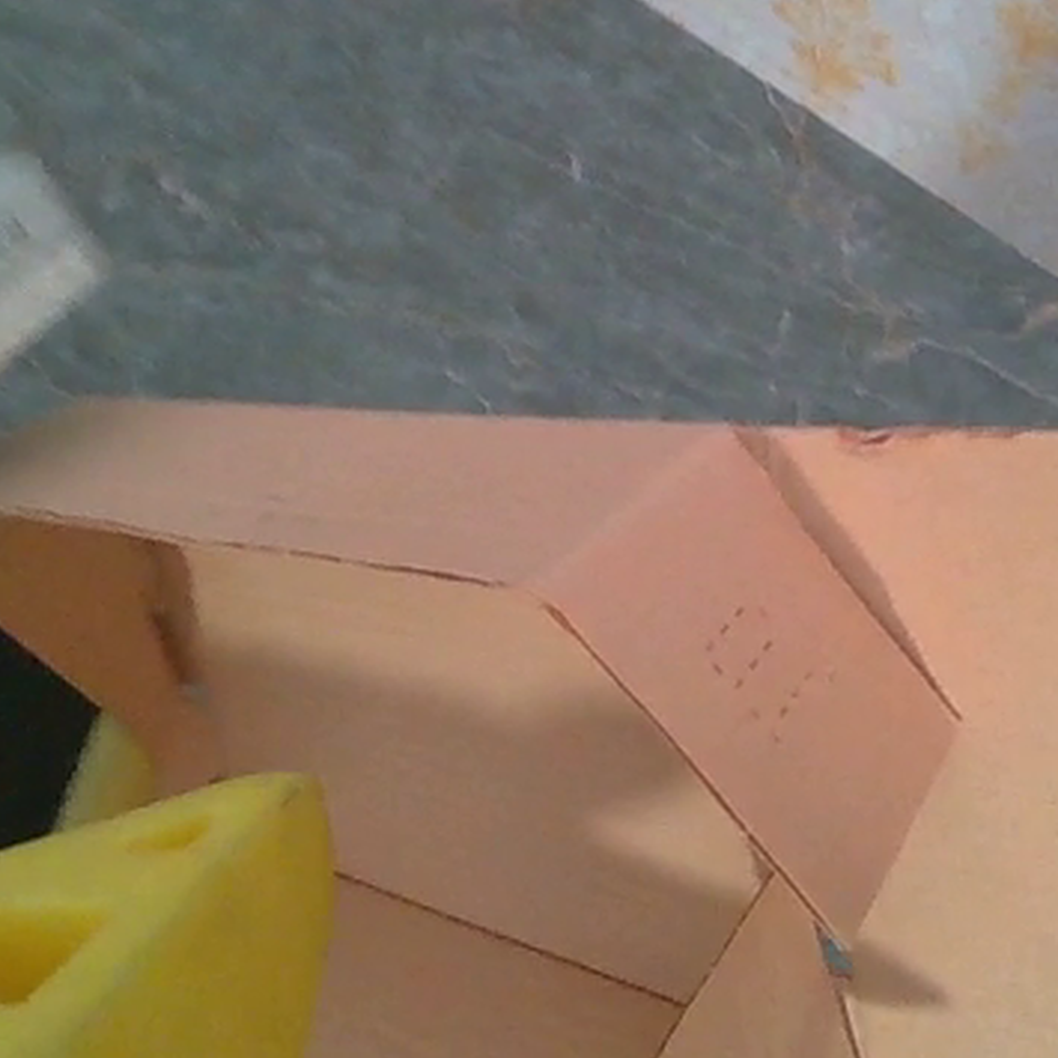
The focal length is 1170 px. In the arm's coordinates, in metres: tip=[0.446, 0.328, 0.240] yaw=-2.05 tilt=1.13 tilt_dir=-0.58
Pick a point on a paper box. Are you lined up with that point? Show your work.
Paper box: at (821, 731)
Where the gripper would land if lowered vertically: below the image
Error right in the image ≈ 0.020 m
Error up in the image ≈ 0.020 m
Image right, in the arm's axes = (cos(yaw), sin(yaw)) = (cos(-2.05), sin(-2.05)) = (-0.461, -0.887)
Image up, in the arm's axes = (-sin(yaw), cos(yaw)) = (0.887, -0.461)
Move = error right * image right + error up * image up = 0.020 * (-0.461, -0.887) + 0.020 * (0.887, -0.461) = (0.009, -0.027) m
Target = tip + move = (0.446, 0.328) + (0.009, -0.027) = (0.455, 0.301) m
Distance to move = sqrt(0.009^2 + (-0.027)^2) = 0.028 m
Lined up (within 0.02 m)? 0.028 >= 0.02, so no
